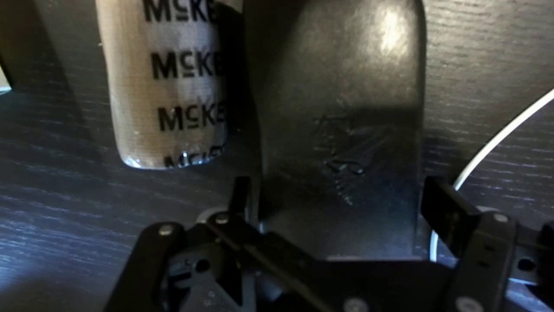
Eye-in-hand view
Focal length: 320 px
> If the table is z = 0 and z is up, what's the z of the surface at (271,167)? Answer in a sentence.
Relative to the table, the height of the surface at (271,167) is 1.3 inches.
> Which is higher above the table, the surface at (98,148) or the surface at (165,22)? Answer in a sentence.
The one that's higher is the surface at (165,22).
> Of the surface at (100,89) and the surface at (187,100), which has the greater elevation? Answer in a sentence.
Of the surface at (100,89) and the surface at (187,100), the surface at (187,100) is higher.
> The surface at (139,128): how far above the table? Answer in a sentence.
The surface at (139,128) is 1.9 inches above the table.
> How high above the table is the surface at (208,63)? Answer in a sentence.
The surface at (208,63) is 1.3 inches above the table.
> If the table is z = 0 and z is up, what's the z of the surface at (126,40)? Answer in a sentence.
Measured up from the table, the surface at (126,40) is at 1.9 inches.
